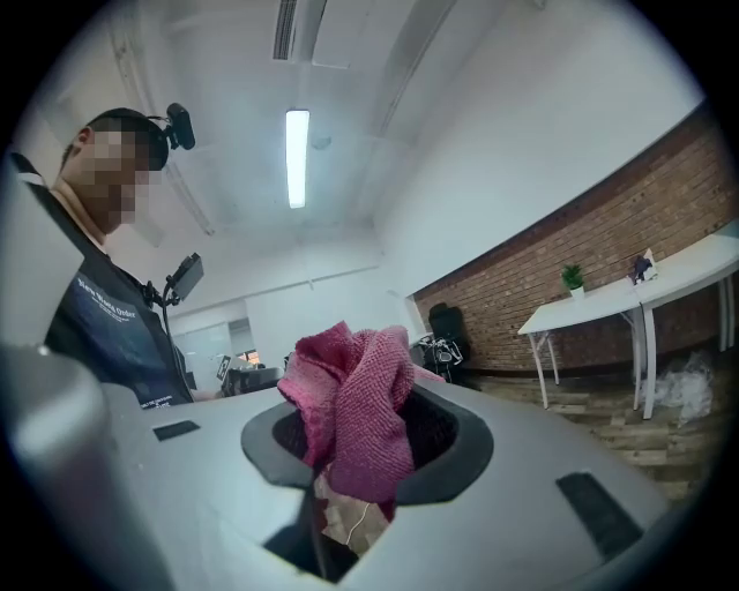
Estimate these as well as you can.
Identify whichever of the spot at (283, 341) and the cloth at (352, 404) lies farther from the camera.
That would be the spot at (283, 341).

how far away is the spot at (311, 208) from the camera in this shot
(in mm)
Approximately 2634mm.

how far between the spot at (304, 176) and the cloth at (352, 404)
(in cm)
224.4cm or so.

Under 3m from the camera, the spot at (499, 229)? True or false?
True

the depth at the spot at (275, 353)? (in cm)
Maybe 237.5cm.

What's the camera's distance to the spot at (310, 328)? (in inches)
Maybe 103.4in.

